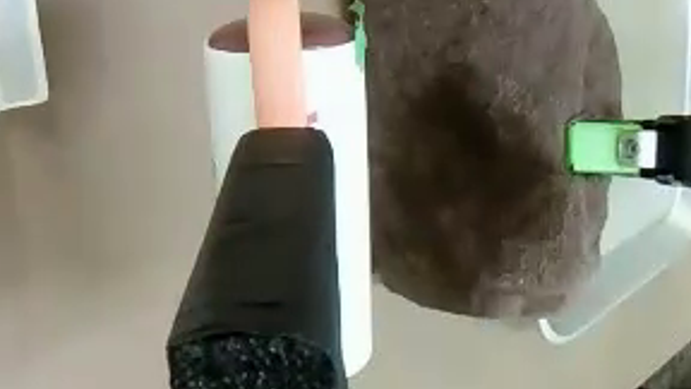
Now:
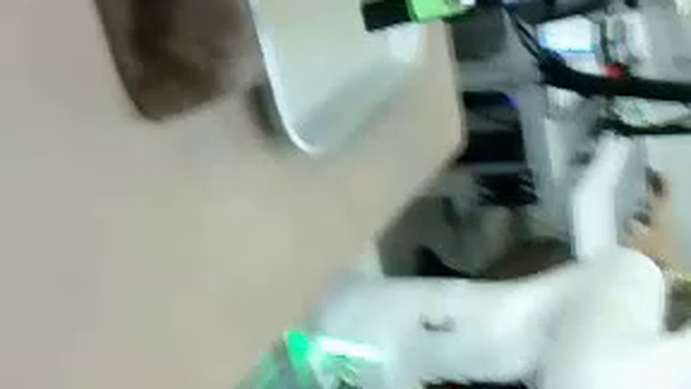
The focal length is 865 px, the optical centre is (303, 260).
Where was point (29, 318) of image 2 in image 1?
out of view
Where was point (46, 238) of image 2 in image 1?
out of view
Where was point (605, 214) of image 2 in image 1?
out of view
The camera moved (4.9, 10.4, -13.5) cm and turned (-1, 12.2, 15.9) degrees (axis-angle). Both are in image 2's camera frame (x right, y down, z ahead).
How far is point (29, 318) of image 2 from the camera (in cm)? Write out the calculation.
In image 1: out of view, so can't triangulate
Depth by eye: about 49.9 cm
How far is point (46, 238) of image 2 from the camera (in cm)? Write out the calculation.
In image 1: out of view, so can't triangulate
Depth by eye: about 50.8 cm
